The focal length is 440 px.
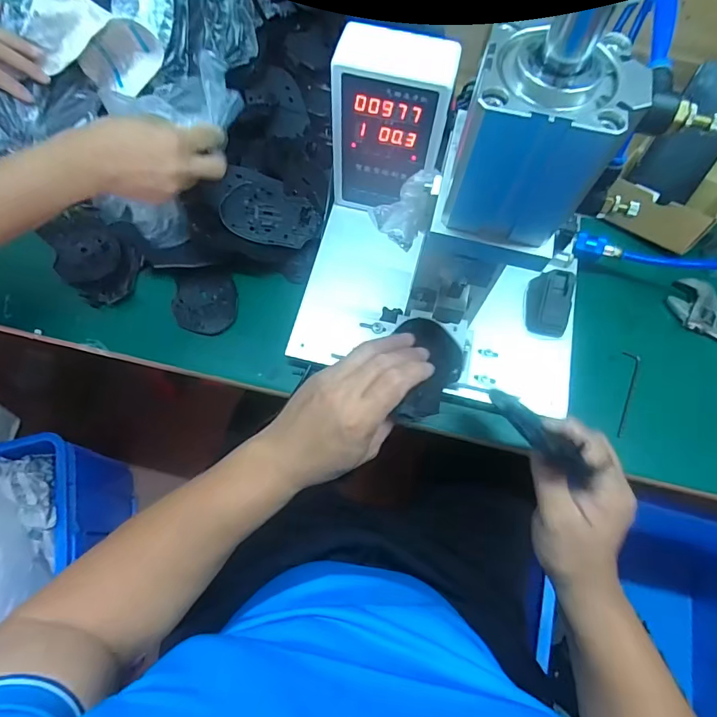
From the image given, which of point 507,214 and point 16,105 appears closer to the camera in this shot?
point 507,214

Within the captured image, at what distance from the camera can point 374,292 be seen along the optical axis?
1.730 ft

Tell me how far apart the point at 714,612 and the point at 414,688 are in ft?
3.345

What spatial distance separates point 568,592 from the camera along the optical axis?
35.3 cm

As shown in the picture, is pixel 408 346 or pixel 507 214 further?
pixel 408 346

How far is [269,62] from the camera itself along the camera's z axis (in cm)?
60.4

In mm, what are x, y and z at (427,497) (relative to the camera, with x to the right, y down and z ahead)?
(89, 179, 570)

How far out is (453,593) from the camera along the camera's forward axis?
51.0 cm

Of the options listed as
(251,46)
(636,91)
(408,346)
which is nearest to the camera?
(636,91)

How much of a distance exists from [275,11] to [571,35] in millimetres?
603

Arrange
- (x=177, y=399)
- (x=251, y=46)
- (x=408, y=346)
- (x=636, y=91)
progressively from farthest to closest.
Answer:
(x=177, y=399), (x=251, y=46), (x=408, y=346), (x=636, y=91)

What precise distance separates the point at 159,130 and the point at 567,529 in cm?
45.7

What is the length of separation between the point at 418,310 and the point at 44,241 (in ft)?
1.500

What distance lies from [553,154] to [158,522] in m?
0.371

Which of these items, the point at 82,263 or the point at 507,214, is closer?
the point at 507,214

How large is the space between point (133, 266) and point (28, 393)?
1191 mm

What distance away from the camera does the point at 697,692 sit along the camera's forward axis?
91.3 centimetres

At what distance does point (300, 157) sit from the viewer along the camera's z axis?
0.580 meters

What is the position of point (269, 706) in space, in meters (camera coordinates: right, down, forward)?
(-0.045, 0.175, 0.223)

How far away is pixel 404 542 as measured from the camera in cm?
54.6

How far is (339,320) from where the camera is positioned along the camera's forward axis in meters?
0.487

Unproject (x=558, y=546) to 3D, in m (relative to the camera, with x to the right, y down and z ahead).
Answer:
(0.156, 0.147, 0.344)

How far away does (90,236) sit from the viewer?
541mm
